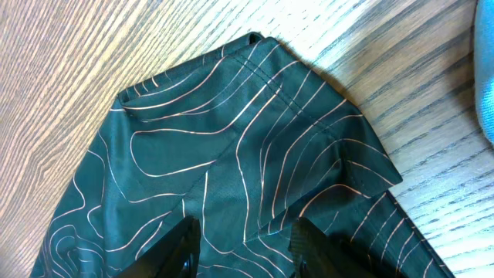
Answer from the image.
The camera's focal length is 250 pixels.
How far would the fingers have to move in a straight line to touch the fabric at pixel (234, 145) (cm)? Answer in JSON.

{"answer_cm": 6.5}

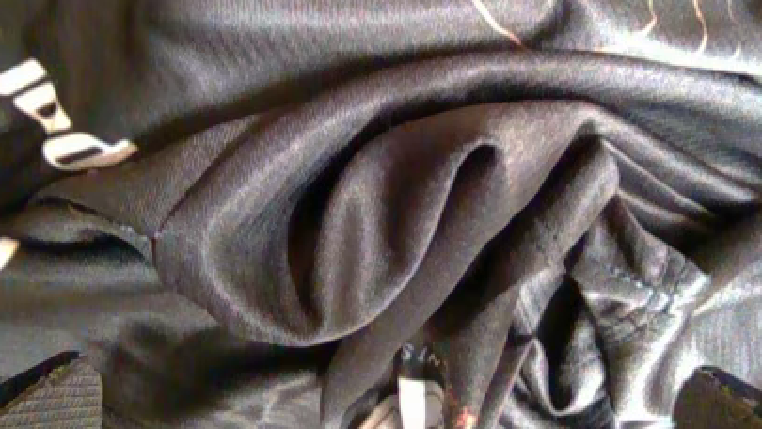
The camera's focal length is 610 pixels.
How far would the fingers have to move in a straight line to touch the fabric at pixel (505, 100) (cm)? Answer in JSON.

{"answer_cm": 5.1}

